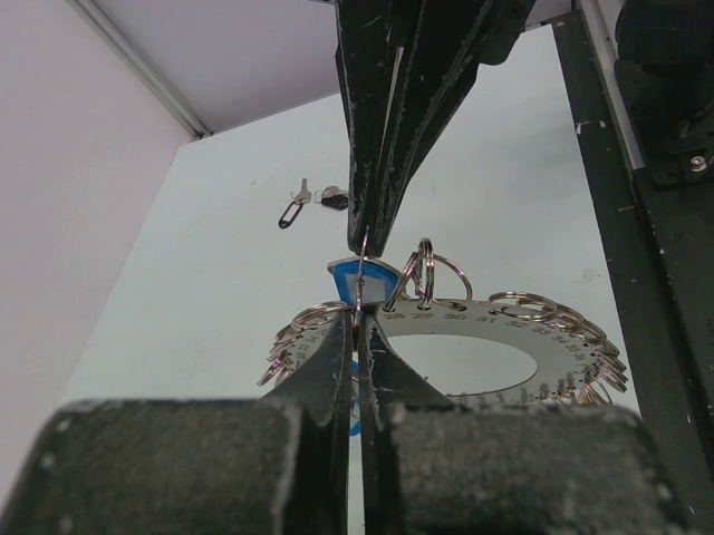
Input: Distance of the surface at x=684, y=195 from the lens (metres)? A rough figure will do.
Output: Its depth is about 0.39 metres.
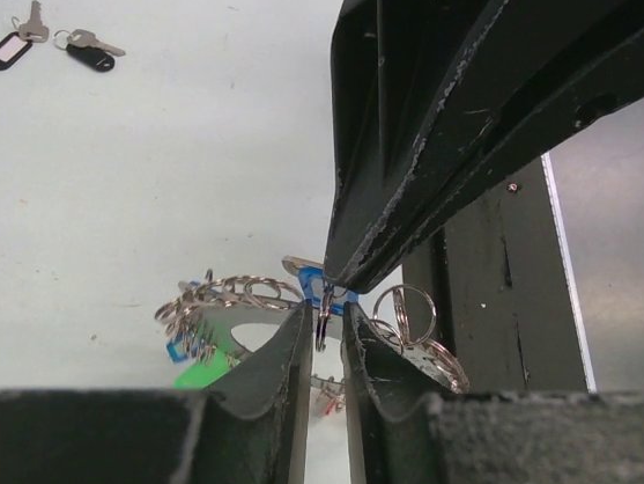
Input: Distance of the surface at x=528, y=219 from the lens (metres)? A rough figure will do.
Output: Its depth is about 0.44 metres.
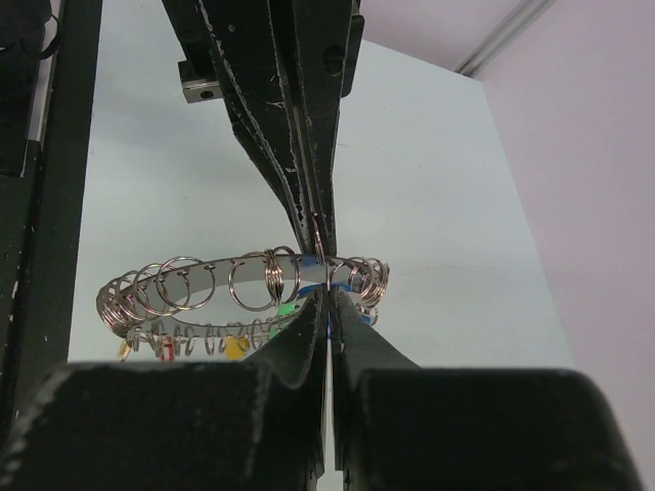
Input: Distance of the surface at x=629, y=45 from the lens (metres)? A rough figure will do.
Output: Its depth is about 0.60 metres.
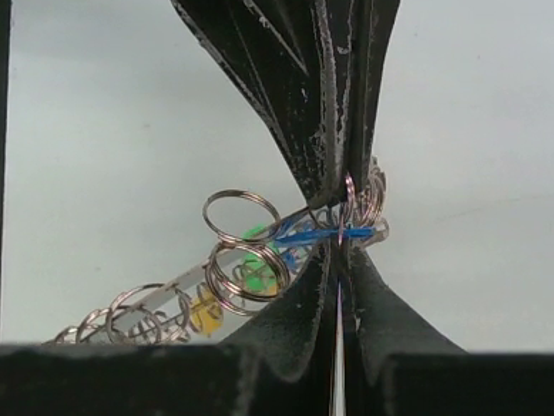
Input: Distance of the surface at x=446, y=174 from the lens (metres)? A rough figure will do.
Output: Its depth is about 0.52 metres.
